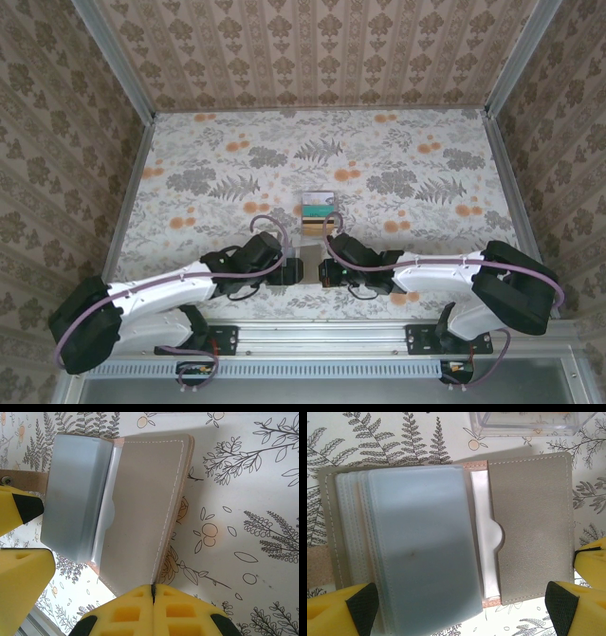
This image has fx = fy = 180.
Query: Give me the depth of the white card at x=487, y=542.
A: 12.6 cm
B: 5.9 cm
Result: A
Query: what depth is the card holder at x=531, y=529 at
A: 47.7 cm
B: 12.7 cm
C: 24.7 cm
Result: B
Query: Which is farther out, the surface at x=493, y=625 or the surface at x=317, y=541?
A: the surface at x=317, y=541
B: the surface at x=493, y=625
Result: B
Query: How far apart, point to point, are the white card at x=487, y=542 and the card holder at x=531, y=529?
A: 5.9 cm
B: 3.3 cm
Result: B
Query: Range to the surface at x=495, y=434?
A: 8.3 cm
B: 13.8 cm
C: 22.8 cm
Result: B
